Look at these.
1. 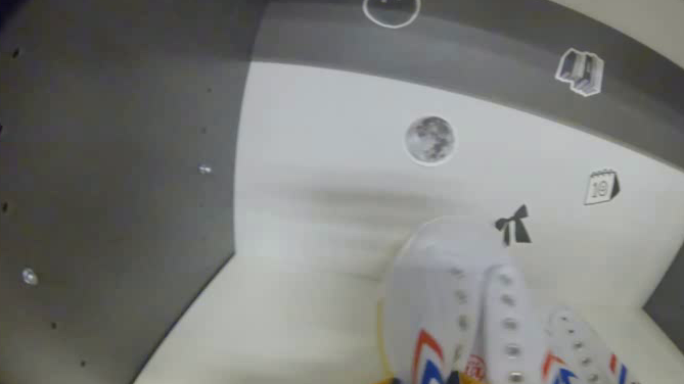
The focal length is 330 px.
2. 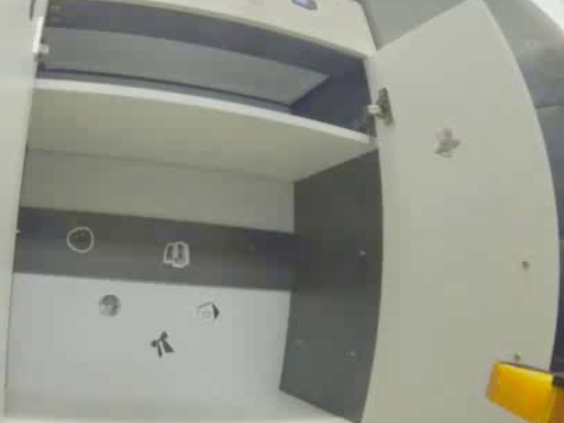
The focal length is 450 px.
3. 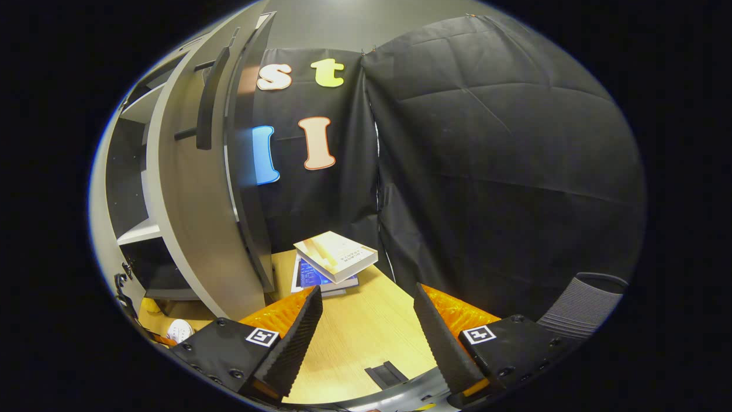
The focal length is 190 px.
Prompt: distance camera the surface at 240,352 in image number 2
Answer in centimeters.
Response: 72.5

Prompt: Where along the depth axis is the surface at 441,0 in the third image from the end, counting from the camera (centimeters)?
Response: 21.5

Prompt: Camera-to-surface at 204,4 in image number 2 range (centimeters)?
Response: 58.1

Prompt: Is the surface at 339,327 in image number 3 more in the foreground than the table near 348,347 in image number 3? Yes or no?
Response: No

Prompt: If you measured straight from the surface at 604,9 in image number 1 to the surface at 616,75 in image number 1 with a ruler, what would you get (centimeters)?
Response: 7.6

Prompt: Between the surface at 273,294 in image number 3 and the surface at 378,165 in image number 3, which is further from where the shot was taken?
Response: surface at 378,165 in image number 3

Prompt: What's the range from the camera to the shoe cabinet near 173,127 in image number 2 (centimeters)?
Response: 60.3

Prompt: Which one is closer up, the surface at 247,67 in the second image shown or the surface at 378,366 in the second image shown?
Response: surface at 378,366 in the second image shown

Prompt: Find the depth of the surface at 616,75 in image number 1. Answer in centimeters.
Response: 19.6

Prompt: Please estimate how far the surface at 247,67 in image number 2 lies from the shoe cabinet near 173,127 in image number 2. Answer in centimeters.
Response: 23.0

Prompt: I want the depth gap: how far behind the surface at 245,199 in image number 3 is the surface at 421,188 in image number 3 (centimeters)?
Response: 43.1

